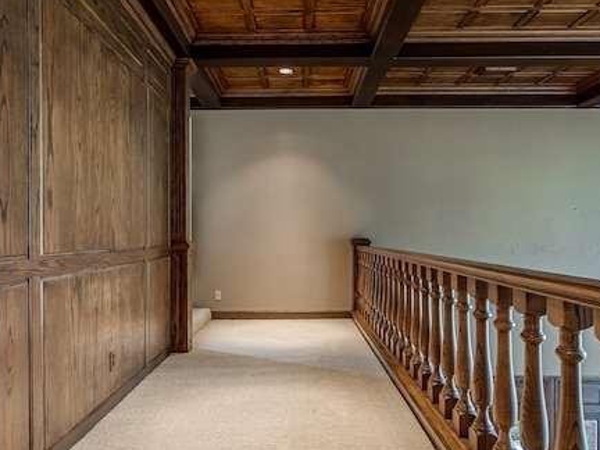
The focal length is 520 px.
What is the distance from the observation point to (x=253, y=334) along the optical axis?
4.92 meters

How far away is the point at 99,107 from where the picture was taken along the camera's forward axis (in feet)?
8.52

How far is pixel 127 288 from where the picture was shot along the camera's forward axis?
3043mm

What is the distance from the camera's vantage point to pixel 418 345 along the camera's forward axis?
285 centimetres

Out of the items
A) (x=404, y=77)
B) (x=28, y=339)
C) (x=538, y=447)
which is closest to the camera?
(x=538, y=447)

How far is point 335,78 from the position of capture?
210 inches

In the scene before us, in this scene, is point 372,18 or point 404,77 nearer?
point 372,18

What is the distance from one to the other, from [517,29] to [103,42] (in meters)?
3.12

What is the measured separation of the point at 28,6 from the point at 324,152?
434cm

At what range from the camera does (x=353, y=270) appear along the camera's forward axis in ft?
19.3

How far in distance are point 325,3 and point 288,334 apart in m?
2.89

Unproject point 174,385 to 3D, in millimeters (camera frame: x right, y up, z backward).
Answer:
(-763, -976, -3143)

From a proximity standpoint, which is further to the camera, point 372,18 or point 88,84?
point 372,18

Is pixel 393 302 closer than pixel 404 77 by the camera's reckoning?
Yes

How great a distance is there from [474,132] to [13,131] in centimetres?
531

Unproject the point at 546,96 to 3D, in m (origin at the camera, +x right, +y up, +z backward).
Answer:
(2.81, 1.46, -5.95)

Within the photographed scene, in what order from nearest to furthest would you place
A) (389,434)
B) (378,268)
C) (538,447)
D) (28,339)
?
1. (538,447)
2. (28,339)
3. (389,434)
4. (378,268)

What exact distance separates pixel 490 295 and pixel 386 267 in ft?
7.11

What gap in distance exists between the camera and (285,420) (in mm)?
2532

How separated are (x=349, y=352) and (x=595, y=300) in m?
3.14

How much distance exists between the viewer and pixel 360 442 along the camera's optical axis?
2257 mm

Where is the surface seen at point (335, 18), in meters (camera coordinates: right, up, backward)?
(0.26, 1.49, -3.79)

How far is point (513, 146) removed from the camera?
607 centimetres
